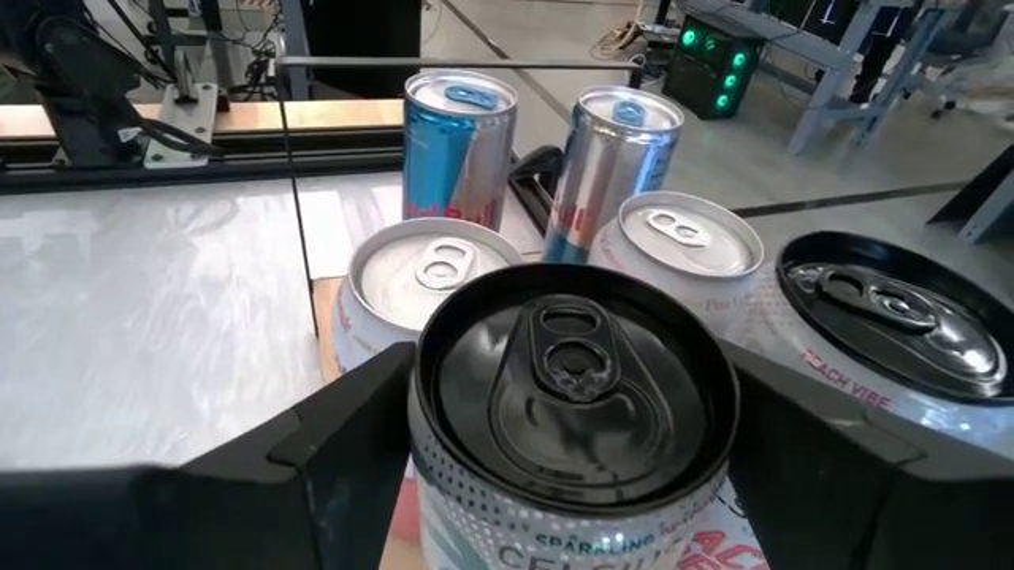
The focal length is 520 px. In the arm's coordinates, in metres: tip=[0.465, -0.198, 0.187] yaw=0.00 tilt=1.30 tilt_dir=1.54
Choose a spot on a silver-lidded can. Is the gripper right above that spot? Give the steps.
Silver-lidded can: pixel (415, 273)
Spot straight below the gripper: (555, 371)
Error right in the picture ≈ -0.036 m
Error up in the picture ≈ 0.049 m
Picture right, in the arm's axes = (cos(yaw), sin(yaw)) = (cos(0.00), sin(0.00)) = (1.000, 0.000)
Picture up, in the arm's axes = (-sin(yaw), cos(yaw)) = (0.000, 1.000)
Move = error right · picture right + error up · picture up = -0.036 · (1.000, 0.000) + 0.049 · (0.000, 1.000) = (-0.036, 0.049) m
New position = tip + move = (0.465, -0.198) + (-0.036, 0.049) = (0.429, -0.149) m
Length of the move = √((-0.036)² + 0.049²) = 0.061 m
Lined up (within 0.02 m)? 0.061 ≥ 0.02, so no
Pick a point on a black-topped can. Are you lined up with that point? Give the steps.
Black-topped can: pixel (574, 377)
Spot straight below the gripper: (555, 371)
Error right in the picture ≈ -0.001 m
Error up in the picture ≈ -0.015 m
Picture right, in the arm's axes = (cos(yaw), sin(yaw)) = (cos(0.00), sin(0.00)) = (1.000, 0.000)
Picture up, in the arm's axes = (-sin(yaw), cos(yaw)) = (0.000, 1.000)
Move = error right · picture right + error up · picture up = -0.001 · (1.000, 0.000) + (-0.015) · (0.000, 1.000) = (-0.001, -0.015) m
New position = tip + move = (0.465, -0.198) + (-0.001, -0.015) = (0.464, -0.213) m
Length of the move = √((-0.001)² + (-0.015)²) = 0.015 m
Lined up (within 0.02 m)? 0.015 < 0.02, so yes
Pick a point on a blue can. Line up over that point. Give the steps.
Blue can: pixel (460, 146)
Spot straight below the gripper: (555, 371)
Error right in the picture ≈ -0.030 m
Error up in the picture ≈ 0.140 m
Picture right, in the arm's axes = (cos(yaw), sin(yaw)) = (cos(0.00), sin(0.00)) = (1.000, 0.000)
Picture up, in the arm's axes = (-sin(yaw), cos(yaw)) = (0.000, 1.000)
Move = error right · picture right + error up · picture up = -0.030 · (1.000, 0.000) + 0.140 · (0.000, 1.000) = (-0.030, 0.140) m
New position = tip + move = (0.465, -0.198) + (-0.030, 0.140) = (0.435, -0.058) m
Length of the move = √((-0.030)² + 0.140²) = 0.143 m
Already lined up (within 0.02 m)? 0.143 ≥ 0.02, so no
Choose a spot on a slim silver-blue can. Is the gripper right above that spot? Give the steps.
Slim silver-blue can: pixel (617, 159)
Spot straight below the gripper: (555, 371)
Error right in the picture ≈ 0.041 m
Error up in the picture ≈ 0.148 m
Picture right, in the arm's axes = (cos(yaw), sin(yaw)) = (cos(0.00), sin(0.00)) = (1.000, 0.000)
Picture up, in the arm's axes = (-sin(yaw), cos(yaw)) = (0.000, 1.000)
Move = error right · picture right + error up · picture up = 0.041 · (1.000, 0.000) + 0.148 · (0.000, 1.000) = (0.041, 0.148) m
New position = tip + move = (0.465, -0.198) + (0.041, 0.148) = (0.506, -0.050) m
Length of the move = √(0.041² + 0.148²) = 0.154 m
Lined up (within 0.02 m)? 0.154 ≥ 0.02, so no
